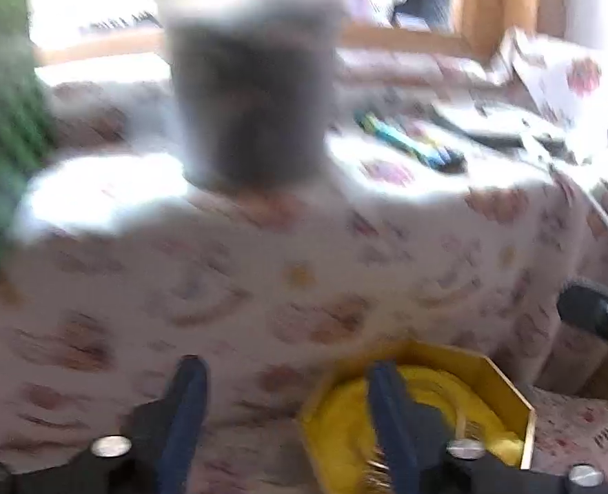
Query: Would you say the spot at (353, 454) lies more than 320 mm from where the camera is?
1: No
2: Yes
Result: 1
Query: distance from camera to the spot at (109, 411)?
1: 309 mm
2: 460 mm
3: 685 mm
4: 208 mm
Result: 4
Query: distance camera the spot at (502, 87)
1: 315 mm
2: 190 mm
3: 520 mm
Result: 1
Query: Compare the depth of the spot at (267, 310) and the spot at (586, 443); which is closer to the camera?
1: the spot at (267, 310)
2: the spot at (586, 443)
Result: 1
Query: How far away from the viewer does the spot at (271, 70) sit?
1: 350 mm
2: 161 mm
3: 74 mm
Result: 2
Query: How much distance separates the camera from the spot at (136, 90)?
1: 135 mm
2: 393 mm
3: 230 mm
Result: 3
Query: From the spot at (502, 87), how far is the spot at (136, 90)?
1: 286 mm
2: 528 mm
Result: 1
